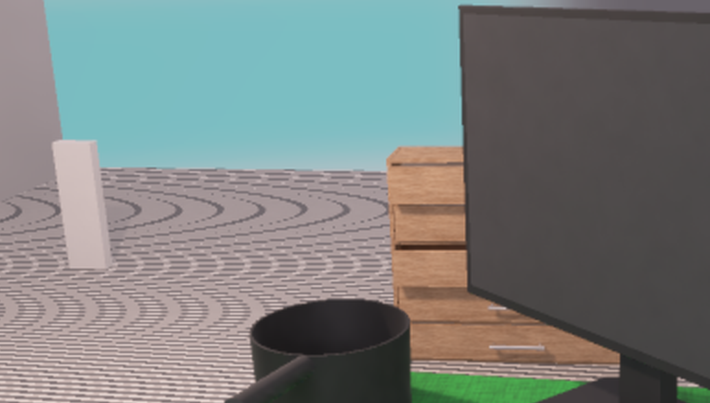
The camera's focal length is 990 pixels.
does the camera sit more than 0.8 meters from the point at (701, 396)
Options: No | Yes
Yes
I want to know how far the monitor located at (701, 216) is from the camera.
Options: 0.449 meters | 0.836 meters | 0.241 meters
0.836 meters
Give the depth of the point at (584, 391) relative to the camera.
Options: 0.592 meters | 1.050 meters | 1.863 meters
1.050 meters
Which of the point at (604, 387) or the point at (423, 238) is the shorter distance from the camera?
Options: the point at (604, 387) | the point at (423, 238)
the point at (604, 387)
